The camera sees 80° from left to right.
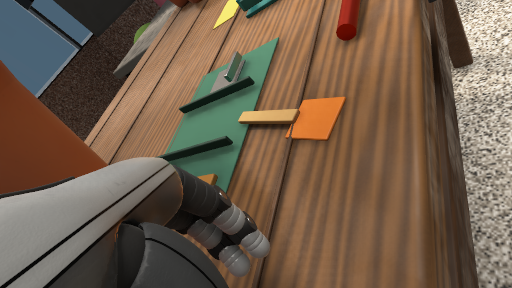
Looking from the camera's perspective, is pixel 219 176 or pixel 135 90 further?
pixel 135 90

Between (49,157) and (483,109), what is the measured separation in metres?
1.321

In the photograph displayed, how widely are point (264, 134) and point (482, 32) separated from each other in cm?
144.2

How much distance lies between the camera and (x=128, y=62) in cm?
194.1

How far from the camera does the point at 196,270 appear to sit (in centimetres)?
8.3

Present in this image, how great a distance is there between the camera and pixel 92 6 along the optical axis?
11.881ft

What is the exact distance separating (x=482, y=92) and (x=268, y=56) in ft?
3.614

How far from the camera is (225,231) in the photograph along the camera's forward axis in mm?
176

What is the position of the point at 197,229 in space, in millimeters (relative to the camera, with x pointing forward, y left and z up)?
(179, 34, -50)

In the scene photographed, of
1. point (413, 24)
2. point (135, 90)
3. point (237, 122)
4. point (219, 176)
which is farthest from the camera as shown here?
point (135, 90)

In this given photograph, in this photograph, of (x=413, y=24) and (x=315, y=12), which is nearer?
(x=413, y=24)

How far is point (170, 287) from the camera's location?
76 millimetres

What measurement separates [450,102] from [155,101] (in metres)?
0.571

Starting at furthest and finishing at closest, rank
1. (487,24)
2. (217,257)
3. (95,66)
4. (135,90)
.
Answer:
(95,66) > (487,24) > (135,90) > (217,257)

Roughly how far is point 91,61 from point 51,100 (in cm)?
74.1

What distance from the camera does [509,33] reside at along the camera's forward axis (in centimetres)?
122.4

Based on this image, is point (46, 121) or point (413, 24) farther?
point (46, 121)

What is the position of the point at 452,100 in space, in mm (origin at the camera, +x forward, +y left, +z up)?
(398, -257, 57)

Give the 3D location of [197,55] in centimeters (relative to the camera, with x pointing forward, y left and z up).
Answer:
(69.5, 13.3, 20.2)

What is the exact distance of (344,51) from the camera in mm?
337

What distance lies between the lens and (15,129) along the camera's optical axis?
0.400 meters

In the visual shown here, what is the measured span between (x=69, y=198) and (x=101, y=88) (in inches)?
173.12

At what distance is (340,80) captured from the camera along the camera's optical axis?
312 mm
